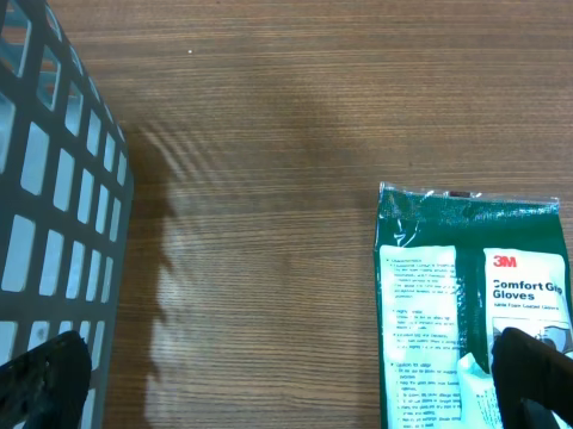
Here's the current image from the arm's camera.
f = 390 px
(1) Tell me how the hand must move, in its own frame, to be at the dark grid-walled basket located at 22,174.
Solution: Left by 4.0in, then up by 0.9in, then forward by 2.5in
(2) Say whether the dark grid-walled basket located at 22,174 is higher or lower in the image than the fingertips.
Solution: Higher
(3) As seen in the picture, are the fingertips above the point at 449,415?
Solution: Yes
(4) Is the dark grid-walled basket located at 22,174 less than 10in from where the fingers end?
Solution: Yes
